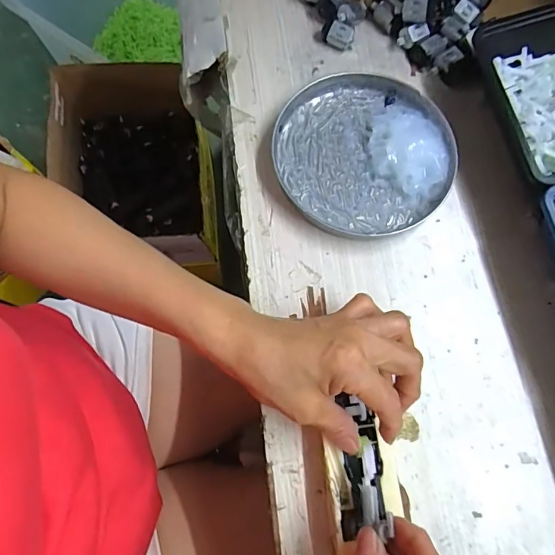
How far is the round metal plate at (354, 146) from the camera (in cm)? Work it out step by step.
Endpoints: (271, 155), (458, 156)
True span ≈ 15.3 cm
Span in the image = √((458 - 271)² + (156 - 155)²) = 187 px
Focal length ≈ 450 px
Distance from the camera = focal length · true span / span in the image = 450 · 15.3 / 187 = 36.8 cm
